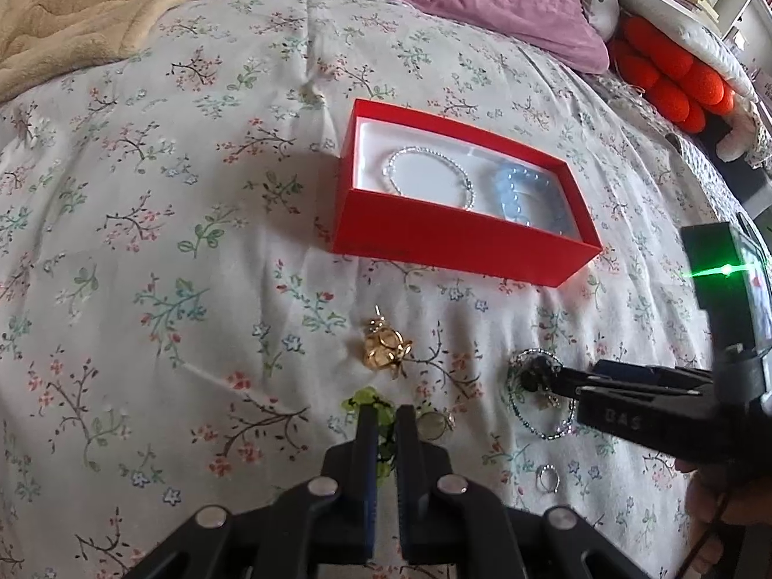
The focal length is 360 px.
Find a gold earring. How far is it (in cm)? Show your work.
Location: (385, 345)
Edge pixels: (365, 333), (409, 353)
Size in pixels = sqrt((409 - 365)**2 + (353 - 333)**2) = 48 px
Real size ~ 2.8 cm
Depth = focal length * real size / size in pixels = 360 * 2.8 / 48 = 21.0 cm
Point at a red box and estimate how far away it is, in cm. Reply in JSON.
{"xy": [378, 224], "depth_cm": 19.5}
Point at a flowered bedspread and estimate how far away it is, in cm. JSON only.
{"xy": [148, 319], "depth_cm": 16.6}
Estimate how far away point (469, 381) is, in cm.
20.4
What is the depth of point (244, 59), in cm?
25.9
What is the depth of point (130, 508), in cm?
12.6
